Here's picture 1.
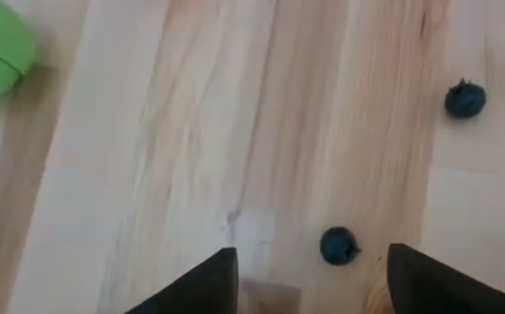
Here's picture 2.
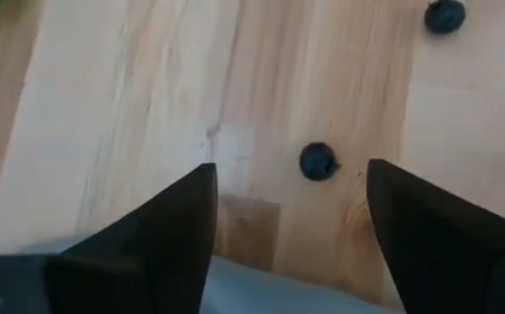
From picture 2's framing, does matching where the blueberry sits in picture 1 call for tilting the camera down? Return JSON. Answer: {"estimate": "no"}
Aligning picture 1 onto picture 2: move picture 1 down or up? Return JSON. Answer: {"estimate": "up"}
